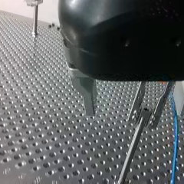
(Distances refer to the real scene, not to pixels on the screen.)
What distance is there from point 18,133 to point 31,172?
7.8cm

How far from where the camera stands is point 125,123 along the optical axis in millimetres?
422

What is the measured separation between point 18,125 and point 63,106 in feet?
0.30

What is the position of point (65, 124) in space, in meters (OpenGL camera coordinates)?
(-0.043, -0.054, -0.393)

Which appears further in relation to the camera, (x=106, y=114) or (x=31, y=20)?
(x=31, y=20)

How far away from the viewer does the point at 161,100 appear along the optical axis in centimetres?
22.6

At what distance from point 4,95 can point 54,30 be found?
1.487 feet

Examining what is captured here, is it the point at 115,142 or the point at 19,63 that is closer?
the point at 115,142

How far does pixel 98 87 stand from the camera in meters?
0.53

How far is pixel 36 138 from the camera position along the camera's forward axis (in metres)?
0.35

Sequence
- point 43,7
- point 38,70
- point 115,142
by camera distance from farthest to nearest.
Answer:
point 43,7
point 38,70
point 115,142

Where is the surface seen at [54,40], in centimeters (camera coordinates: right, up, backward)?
(-11.4, 16.0, -74.7)

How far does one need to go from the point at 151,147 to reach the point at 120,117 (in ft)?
0.30

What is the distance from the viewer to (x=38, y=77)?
0.52 m

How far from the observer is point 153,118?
0.803 ft

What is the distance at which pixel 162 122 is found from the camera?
1.479 ft

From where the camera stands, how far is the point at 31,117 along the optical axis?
39.8cm

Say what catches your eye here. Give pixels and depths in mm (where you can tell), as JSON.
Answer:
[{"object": "blue cable", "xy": [176, 134]}, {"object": "forked clip", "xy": [144, 115], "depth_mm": 239}]
